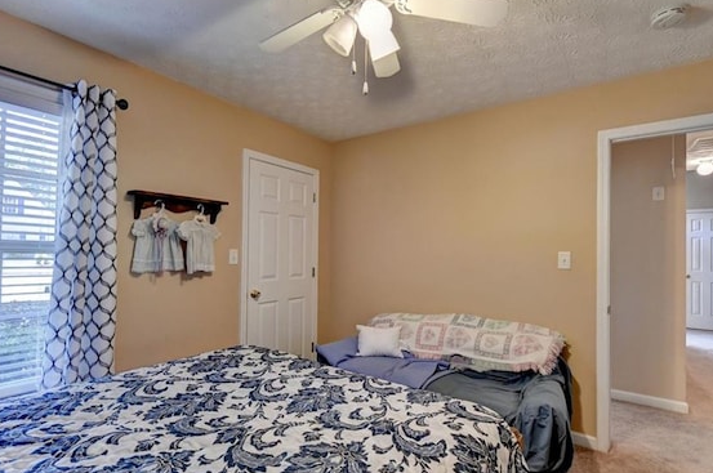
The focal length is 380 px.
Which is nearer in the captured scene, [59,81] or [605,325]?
[59,81]

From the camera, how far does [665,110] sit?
2368 mm

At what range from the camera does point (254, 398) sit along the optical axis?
1.45 meters

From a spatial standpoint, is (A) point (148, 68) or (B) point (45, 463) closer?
(B) point (45, 463)

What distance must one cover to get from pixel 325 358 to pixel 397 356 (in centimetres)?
53

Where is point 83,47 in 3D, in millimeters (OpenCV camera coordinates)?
(-1524, -1056, 2121)

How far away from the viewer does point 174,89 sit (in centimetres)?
257

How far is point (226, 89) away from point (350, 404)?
89.7 inches

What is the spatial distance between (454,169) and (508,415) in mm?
1887

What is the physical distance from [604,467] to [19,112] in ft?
12.3

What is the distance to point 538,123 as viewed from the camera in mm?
2798

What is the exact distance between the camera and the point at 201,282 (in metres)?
2.74

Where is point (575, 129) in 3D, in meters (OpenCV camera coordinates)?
(1.50, -0.73, 2.66)

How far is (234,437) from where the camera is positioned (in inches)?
44.8

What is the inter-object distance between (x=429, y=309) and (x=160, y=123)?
245 cm

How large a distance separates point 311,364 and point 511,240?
1.80 meters

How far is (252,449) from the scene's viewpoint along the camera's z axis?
1.07m

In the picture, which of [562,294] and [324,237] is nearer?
[562,294]

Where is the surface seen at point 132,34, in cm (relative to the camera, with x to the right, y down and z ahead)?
(-119, -107, 202)

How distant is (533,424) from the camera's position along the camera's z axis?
194cm

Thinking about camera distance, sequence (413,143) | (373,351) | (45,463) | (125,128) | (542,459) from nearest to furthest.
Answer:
(45,463) < (542,459) < (125,128) < (373,351) < (413,143)

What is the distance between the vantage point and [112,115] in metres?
2.11

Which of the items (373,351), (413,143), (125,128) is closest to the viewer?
(125,128)
